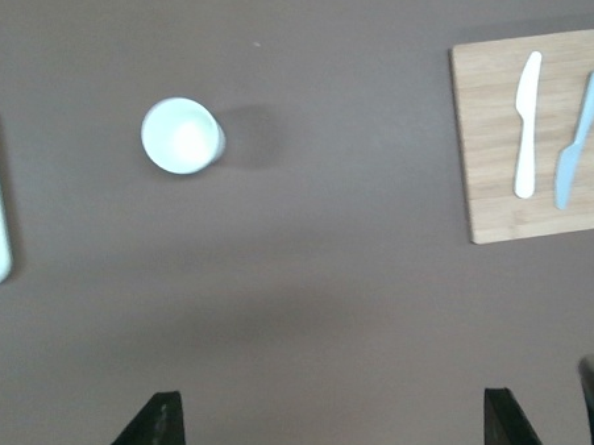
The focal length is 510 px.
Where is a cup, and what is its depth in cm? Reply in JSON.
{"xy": [183, 137], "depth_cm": 55.0}
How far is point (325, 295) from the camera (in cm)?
63.0
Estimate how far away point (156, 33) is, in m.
0.591
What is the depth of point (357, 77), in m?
0.608
